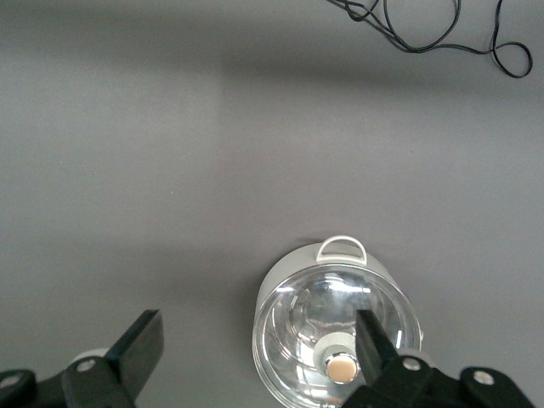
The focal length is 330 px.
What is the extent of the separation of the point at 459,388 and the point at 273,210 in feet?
1.604

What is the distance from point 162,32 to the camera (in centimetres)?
55.3

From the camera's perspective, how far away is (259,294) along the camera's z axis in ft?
1.803

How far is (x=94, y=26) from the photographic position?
1.820ft

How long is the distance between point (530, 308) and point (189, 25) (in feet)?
2.557

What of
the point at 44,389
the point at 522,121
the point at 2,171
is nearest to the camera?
the point at 44,389

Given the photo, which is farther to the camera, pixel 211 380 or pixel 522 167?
pixel 211 380

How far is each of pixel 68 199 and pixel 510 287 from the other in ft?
2.667

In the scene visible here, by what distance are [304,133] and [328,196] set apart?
0.118 m

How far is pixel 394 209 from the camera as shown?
0.575m

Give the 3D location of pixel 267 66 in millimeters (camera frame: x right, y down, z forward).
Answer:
(-12, -234, 555)

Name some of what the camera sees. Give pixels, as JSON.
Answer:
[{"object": "glass lid", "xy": [335, 331]}]

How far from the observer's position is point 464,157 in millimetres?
561

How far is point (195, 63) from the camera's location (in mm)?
557

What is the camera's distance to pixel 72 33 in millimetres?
557

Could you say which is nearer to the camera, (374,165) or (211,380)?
(374,165)

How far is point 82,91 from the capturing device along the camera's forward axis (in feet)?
1.864

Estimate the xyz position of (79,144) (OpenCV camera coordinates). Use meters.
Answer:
(-0.346, -0.109, 0.579)
